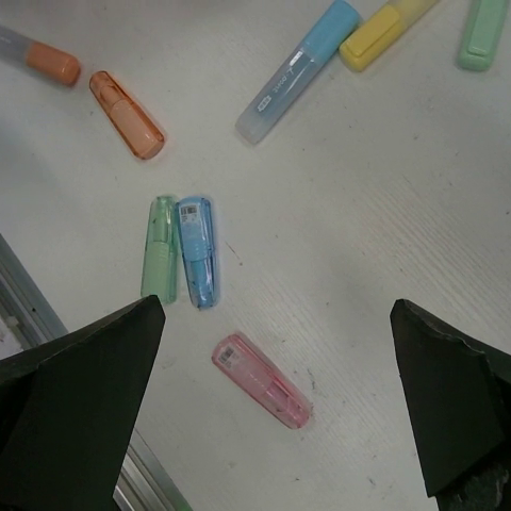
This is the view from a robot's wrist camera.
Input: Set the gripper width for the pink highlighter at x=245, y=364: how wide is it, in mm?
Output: roughly 28 millimetres
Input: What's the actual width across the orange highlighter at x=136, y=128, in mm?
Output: Roughly 24 millimetres.
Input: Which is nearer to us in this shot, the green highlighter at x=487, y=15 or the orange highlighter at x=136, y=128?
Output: It's the green highlighter.
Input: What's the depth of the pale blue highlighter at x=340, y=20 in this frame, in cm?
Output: Somewhere near 29.3 centimetres.
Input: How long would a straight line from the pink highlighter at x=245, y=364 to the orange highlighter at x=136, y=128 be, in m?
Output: ~0.202 metres
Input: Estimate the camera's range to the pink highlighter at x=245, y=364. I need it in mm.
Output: 305 millimetres from the camera.
